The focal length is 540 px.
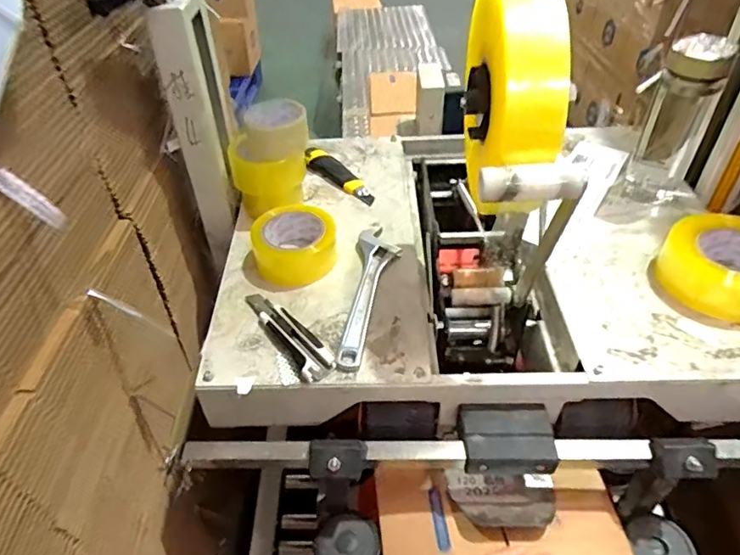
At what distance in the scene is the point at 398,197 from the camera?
86.1 cm

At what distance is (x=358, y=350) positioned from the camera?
24.64 inches

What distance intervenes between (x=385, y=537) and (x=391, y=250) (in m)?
0.36

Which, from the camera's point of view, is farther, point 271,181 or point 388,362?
point 271,181

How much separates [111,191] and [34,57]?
18.1 centimetres

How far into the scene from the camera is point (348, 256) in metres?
0.74

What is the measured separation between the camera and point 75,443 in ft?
1.75

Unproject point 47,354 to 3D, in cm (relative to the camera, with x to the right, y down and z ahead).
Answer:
(-31.6, 7.5, 50.8)

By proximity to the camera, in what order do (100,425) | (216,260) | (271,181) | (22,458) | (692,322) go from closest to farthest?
(22,458), (100,425), (692,322), (271,181), (216,260)

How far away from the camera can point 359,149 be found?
38.60 inches

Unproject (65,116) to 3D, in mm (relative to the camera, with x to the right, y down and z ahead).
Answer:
(-330, -174, 563)

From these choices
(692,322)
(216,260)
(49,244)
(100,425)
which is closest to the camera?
(49,244)

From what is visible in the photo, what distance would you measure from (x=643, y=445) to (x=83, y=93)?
0.73 m

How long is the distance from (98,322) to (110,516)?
0.23 m

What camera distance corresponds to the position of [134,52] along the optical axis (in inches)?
27.99

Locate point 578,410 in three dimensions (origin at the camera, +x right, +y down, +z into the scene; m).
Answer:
(0.241, 0.154, 0.639)

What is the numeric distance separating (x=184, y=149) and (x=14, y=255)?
0.33 m

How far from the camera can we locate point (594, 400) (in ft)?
2.06

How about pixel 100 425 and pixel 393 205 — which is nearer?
pixel 100 425

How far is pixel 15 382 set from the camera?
471mm

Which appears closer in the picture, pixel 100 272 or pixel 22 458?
pixel 22 458

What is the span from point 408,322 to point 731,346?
36.0cm

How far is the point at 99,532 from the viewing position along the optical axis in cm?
58.0
